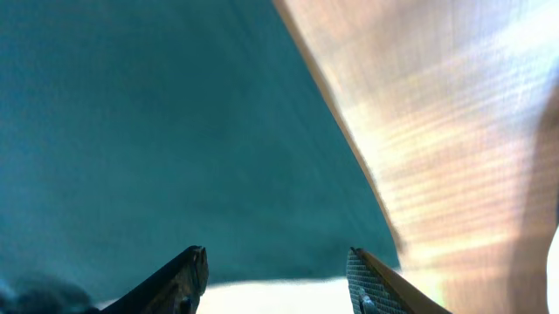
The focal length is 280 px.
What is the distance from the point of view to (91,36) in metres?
0.142

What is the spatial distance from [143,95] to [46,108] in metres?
0.075

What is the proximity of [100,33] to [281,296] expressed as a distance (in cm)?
23.7

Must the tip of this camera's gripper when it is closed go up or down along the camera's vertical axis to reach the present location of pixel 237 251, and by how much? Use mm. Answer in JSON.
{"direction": "down", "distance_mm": 42}

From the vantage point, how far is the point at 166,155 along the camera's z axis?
0.180 meters

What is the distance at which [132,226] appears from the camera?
0.236 metres

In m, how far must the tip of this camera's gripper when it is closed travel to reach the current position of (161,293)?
0.041

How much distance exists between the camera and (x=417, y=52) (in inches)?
4.56

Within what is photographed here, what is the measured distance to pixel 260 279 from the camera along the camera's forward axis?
0.244 meters

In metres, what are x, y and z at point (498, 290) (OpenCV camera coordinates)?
(0.150, 0.092, 0.190)

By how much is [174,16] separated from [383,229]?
0.548ft

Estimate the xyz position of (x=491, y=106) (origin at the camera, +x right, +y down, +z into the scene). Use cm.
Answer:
(9.3, -2.1, 12.2)

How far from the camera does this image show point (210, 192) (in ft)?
0.626

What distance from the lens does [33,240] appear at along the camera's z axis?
0.293 metres

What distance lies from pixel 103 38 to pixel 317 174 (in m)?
0.133

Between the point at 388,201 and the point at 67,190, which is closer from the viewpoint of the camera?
the point at 388,201

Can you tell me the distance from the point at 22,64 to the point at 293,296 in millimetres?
254

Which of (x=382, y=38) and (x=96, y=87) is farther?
(x=96, y=87)

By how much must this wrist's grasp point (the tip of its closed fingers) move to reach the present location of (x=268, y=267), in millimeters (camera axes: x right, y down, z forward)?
(-7, 56, 136)

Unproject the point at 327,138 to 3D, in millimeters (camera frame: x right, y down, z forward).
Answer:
(27, -9, 148)

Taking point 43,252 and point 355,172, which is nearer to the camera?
point 355,172

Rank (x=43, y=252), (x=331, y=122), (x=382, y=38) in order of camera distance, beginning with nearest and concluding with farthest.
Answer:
(x=382, y=38) < (x=331, y=122) < (x=43, y=252)

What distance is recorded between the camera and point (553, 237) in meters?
0.155

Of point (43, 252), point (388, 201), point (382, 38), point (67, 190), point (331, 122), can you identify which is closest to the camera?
point (382, 38)

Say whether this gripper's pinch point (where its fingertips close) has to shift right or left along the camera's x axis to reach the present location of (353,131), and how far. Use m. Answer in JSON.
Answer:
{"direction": "right", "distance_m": 0.039}

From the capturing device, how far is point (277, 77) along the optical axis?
0.134 m
